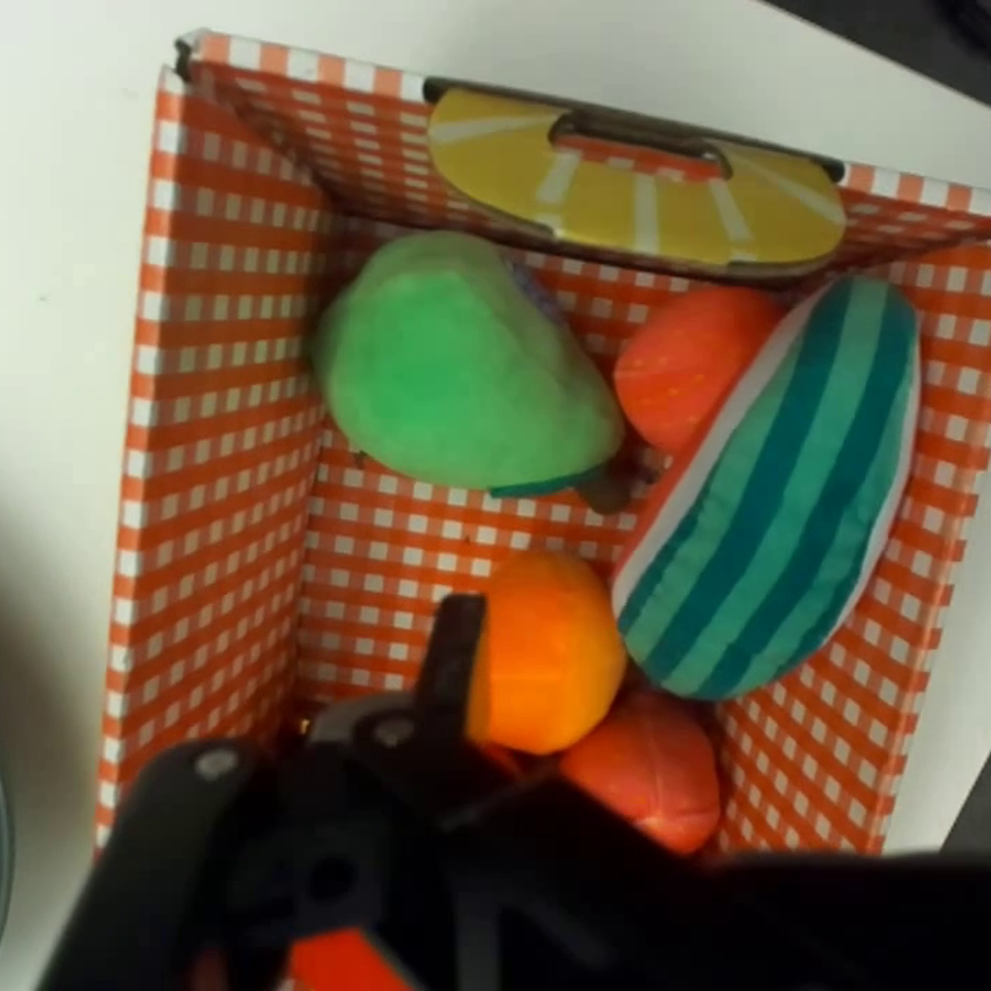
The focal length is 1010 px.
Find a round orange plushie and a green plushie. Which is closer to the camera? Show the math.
Round orange plushie: pixel (640, 761), depth ≈ 28.6 cm
Green plushie: pixel (468, 394), depth ≈ 24.2 cm
Compare the depths: 24.2 < 28.6
Closer: green plushie
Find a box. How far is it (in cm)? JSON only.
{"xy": [297, 552], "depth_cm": 30.4}
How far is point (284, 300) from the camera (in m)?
0.250
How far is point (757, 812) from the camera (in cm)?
28.6
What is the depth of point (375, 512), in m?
0.312
